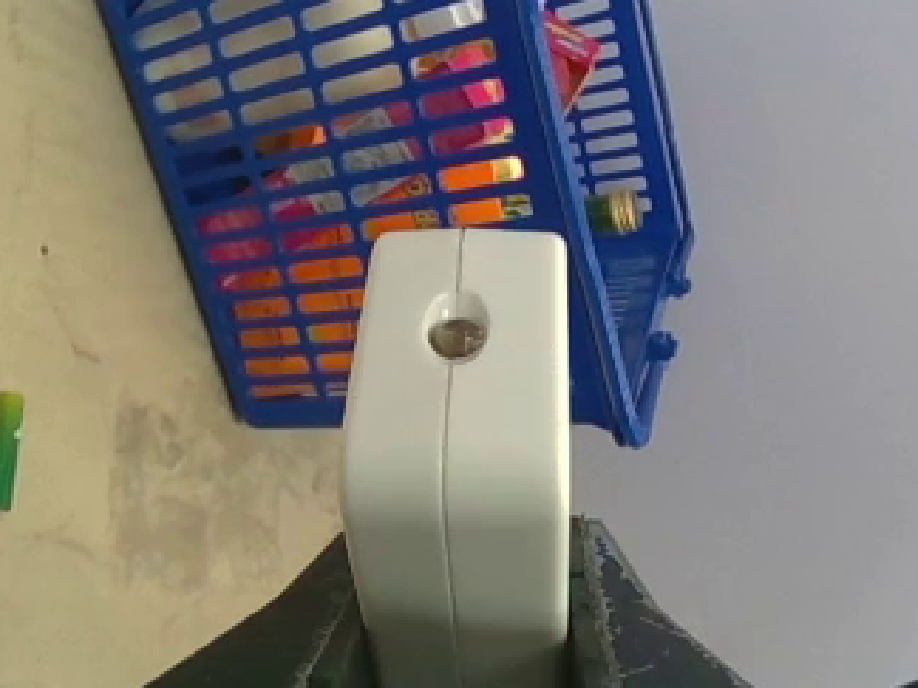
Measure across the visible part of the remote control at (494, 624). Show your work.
Real span ~ 1.9 cm
Opposite edges: (365, 626), (566, 623)
Apparent span = sqrt((566 - 365)**2 + (626 - 623)**2) = 201 px
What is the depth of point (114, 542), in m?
0.454
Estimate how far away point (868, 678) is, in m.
0.771
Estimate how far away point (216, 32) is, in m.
0.479
